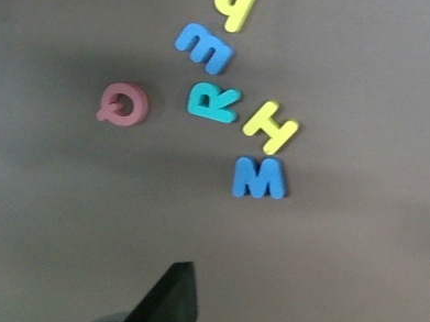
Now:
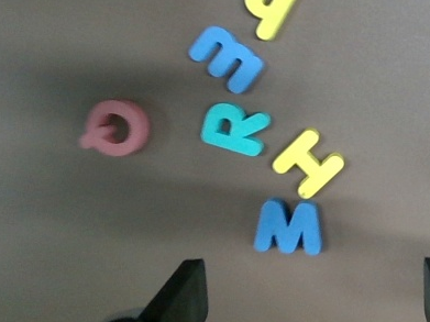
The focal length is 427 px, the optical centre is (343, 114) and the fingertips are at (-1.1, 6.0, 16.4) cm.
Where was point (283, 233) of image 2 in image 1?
[253, 182]
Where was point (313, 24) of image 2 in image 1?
[270, 19]
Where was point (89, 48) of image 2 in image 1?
[99, 43]
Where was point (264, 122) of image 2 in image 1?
[235, 96]
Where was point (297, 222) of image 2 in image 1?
[264, 173]
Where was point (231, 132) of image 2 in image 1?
[210, 105]
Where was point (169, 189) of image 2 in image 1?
[166, 150]
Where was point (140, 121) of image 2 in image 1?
[141, 98]
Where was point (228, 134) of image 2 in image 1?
[207, 106]
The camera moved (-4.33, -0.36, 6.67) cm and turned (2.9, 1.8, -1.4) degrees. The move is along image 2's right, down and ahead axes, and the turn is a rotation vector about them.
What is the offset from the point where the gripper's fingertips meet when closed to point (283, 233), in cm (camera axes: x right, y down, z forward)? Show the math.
Same point in image 1: (253, 182)
Lens distortion: small
With the camera's turn undone = (253, 182) rotated by (-2.9, -1.8, 1.4) degrees = (236, 203)
Parallax in x = 236 - 283 = -47 px
Pixels from centre = 236 - 343 = -107 px
Depth = (focal length × move right - pixels from centre × move ahead) / parallax = (427 × (-4.33) - (-107) × 6.67) / (-47) = (-1848.91 - (-713.69)) / (-47) = -1135.22 / (-47) = 24.2 cm
Right of the camera = (x - centre x) × depth / focal length = (283 - 343) × 24.2 / 427 = -3.4 cm
Down from the camera = (y - centre y) × depth / focal length = (233 - 114) × 24.2 / 427 = 6.7 cm
From the fingertips = (right, down, depth) - fingertips = (-3.4, 6.7, 24.2) - (-1.1, 6.0, 16.4) = (-2.3, 0.7, 7.8) cm
Would closing now pinch that exact spot? no
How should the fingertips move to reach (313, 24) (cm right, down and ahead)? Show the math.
Same point in image 1: (270, 19)
Lens distortion: small
With the camera's turn undone = (270, 19) rotated by (-2.9, -1.8, 1.4) degrees = (259, 39)
Parallax in x = 259 - 313 = -54 px
Pixels from centre = 259 - 343 = -84 px
Depth = (focal length × move right - pixels from centre × move ahead) / parallax = (427 × (-4.33) - (-84) × 6.67) / (-54) = (-1848.91 - (-560.28)) / (-54) = -1288.63 / (-54) = 23.9 cm
Right of the camera = (x - centre x) × depth / focal length = (313 - 343) × 23.9 / 427 = -1.7 cm
Down from the camera = (y - centre y) × depth / focal length = (24 - 114) × 23.9 / 427 = -5.0 cm
From the fingertips = (right, down, depth) - fingertips = (-1.7, -5.0, 23.9) - (-1.1, 6.0, 16.4) = (-0.6, -11.0, 7.5) cm
Would closing now pinch that exact spot? no
